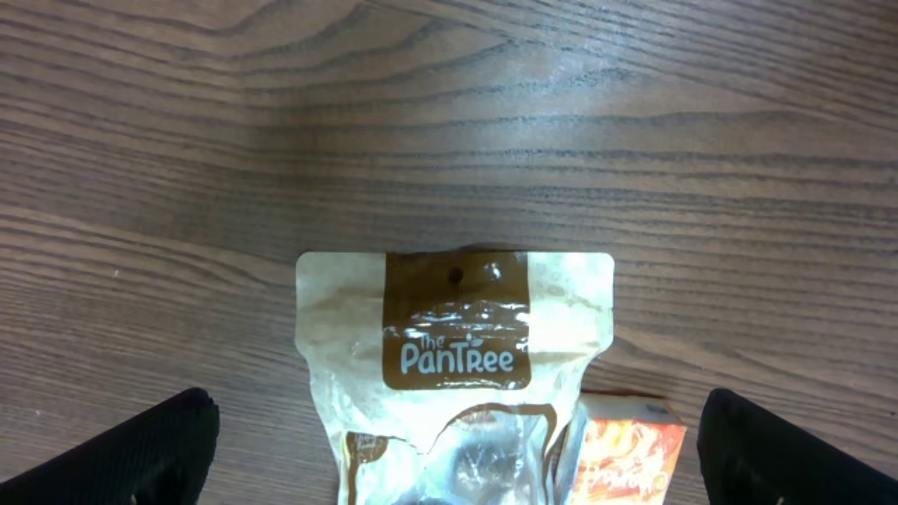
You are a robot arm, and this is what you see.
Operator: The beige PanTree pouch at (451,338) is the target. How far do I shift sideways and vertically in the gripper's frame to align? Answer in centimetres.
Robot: 0.1 centimetres right, 5.7 centimetres down
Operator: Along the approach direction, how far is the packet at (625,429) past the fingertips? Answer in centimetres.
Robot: ~9.4 centimetres
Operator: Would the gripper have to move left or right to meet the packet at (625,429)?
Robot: right
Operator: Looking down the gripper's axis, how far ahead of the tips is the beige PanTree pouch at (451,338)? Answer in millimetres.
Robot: ~102 millimetres
